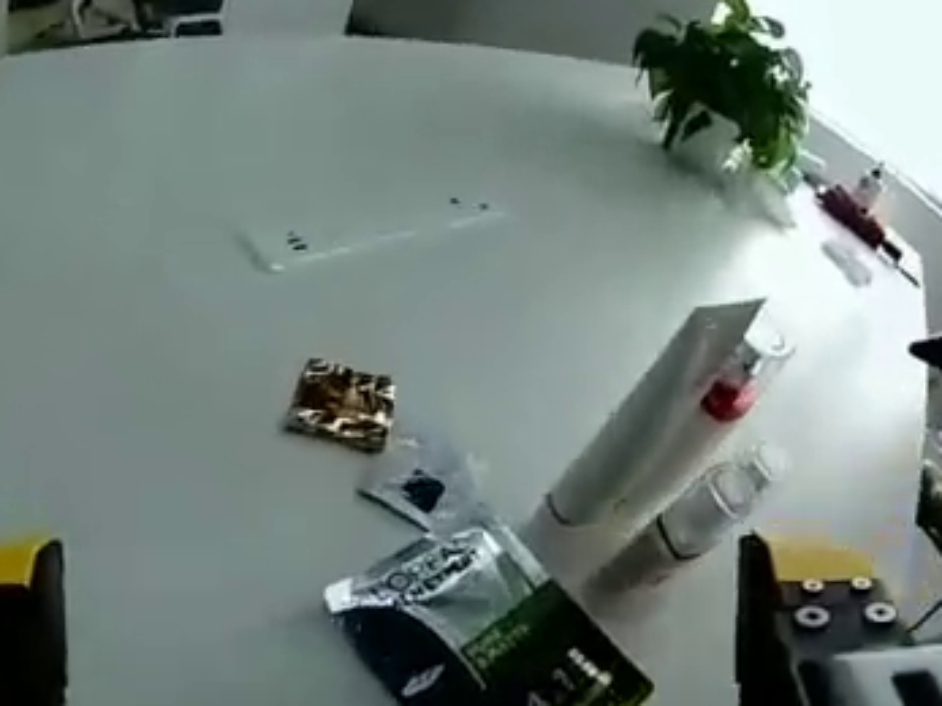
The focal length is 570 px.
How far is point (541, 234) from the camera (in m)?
0.603
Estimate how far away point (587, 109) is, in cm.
108.2
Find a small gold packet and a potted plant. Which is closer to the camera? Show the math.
Small gold packet: at (346, 405), depth ≈ 35.5 cm
Potted plant: at (726, 80), depth ≈ 83.2 cm
Compare the depths: 35.5 < 83.2
Closer to the camera: small gold packet
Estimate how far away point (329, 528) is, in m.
0.289
